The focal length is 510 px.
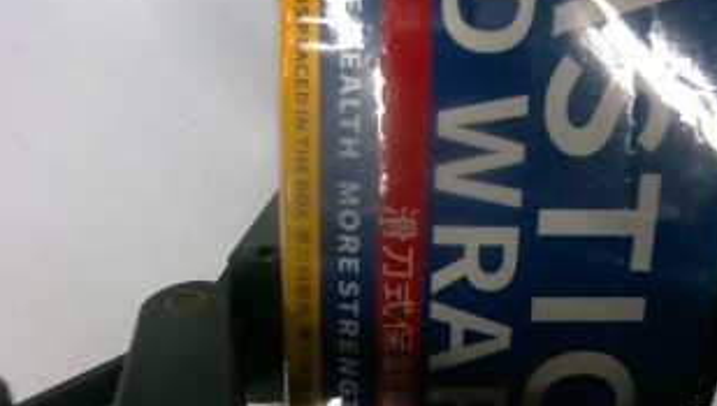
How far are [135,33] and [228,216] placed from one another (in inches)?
2.01

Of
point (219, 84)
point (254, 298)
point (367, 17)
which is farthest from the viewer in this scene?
point (219, 84)

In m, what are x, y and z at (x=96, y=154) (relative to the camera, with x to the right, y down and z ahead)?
(-0.067, -0.013, 0.137)

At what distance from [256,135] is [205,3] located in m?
0.034

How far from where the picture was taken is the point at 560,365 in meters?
0.060

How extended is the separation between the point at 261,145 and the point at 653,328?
0.336 feet

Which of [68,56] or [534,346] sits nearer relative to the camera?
[534,346]

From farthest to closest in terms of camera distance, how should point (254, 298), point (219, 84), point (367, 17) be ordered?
point (219, 84), point (254, 298), point (367, 17)

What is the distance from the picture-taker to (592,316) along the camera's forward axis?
0.057m

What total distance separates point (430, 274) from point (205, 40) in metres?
0.098

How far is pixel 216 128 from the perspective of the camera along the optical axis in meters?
0.134

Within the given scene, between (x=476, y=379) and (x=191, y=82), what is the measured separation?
10.4 cm

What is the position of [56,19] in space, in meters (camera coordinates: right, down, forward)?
(-0.073, -0.045, 0.130)

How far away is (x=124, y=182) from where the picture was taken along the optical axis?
138 mm

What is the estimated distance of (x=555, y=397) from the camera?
0.061 metres

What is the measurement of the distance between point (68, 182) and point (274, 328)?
9.4 centimetres

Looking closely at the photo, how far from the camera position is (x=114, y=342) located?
0.488ft

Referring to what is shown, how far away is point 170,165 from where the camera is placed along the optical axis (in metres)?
0.137

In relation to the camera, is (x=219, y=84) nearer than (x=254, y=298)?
No

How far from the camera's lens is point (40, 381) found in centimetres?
15.2

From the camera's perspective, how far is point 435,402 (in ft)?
0.208

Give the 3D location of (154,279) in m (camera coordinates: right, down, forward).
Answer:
(-0.055, 0.021, 0.144)
